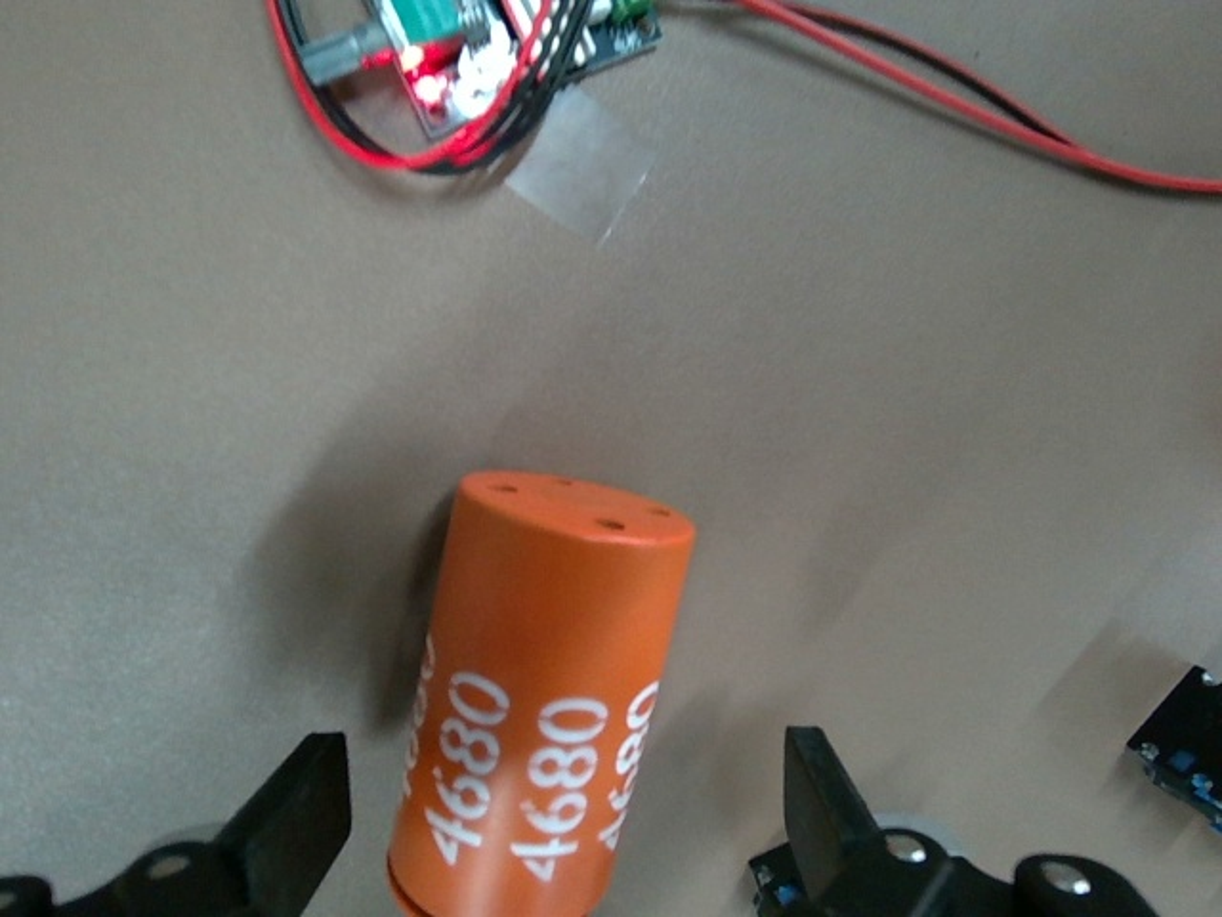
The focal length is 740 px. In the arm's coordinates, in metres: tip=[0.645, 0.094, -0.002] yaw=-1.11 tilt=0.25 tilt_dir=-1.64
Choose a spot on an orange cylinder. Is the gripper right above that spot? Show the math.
Orange cylinder: pixel (562, 572)
Going straight down, the gripper lands at: (570, 746)
Offset right in the picture ~ -0.004 m
Offset up in the picture ~ 0.052 m
Picture right, in the arm's axes = (cos(yaw), sin(yaw)) = (cos(-1.11), sin(-1.11)) = (0.445, -0.896)
Picture up, in the arm's axes = (-sin(yaw), cos(yaw)) = (0.896, 0.445)
Move = offset right * picture right + offset up * picture up = -0.004 * (0.445, -0.896) + 0.052 * (0.896, 0.445) = (0.045, 0.027) m
Target = tip + move = (0.645, 0.094) + (0.045, 0.027) = (0.690, 0.121) m
Distance to move = sqrt(0.045**2 + 0.027**2) = 0.052 m
Lined up (within 0.02 m)? 0.052 >= 0.02, so no
